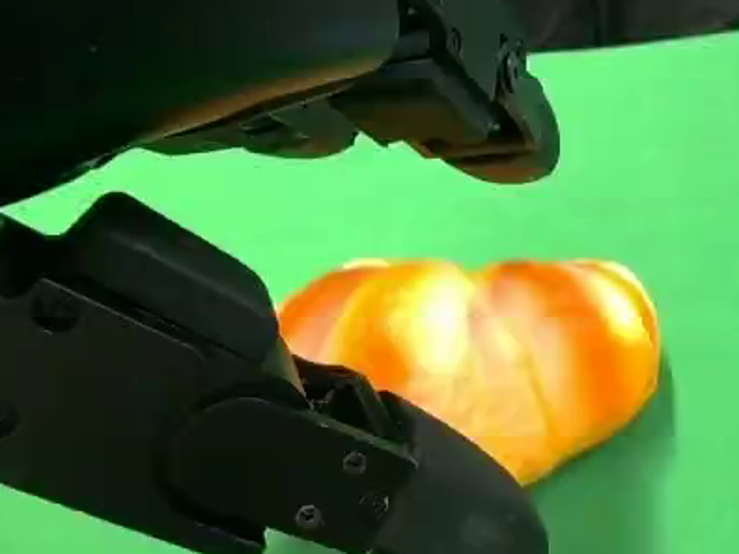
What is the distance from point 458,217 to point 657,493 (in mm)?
186

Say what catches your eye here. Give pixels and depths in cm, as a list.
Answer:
- bread (488, 347): 16.6 cm

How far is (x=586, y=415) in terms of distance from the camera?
0.562 feet

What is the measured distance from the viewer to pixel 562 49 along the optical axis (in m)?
0.954

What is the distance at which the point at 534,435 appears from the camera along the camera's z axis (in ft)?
0.540

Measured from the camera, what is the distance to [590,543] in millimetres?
165

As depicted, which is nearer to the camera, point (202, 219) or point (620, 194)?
point (620, 194)

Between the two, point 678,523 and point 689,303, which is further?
point 689,303

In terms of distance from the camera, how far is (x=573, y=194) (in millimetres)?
329

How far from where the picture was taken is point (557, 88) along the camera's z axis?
1.574ft

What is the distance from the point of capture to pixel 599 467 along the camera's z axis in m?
0.184

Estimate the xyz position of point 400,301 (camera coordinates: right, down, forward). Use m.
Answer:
(0.007, 0.006, 0.170)

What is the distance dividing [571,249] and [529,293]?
0.385 ft

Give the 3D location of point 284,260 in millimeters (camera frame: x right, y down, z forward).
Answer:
(-39, -8, 342)

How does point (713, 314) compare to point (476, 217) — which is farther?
point (476, 217)

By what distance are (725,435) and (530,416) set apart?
5.8cm

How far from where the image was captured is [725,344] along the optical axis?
0.699 ft

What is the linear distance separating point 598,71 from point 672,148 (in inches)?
6.43
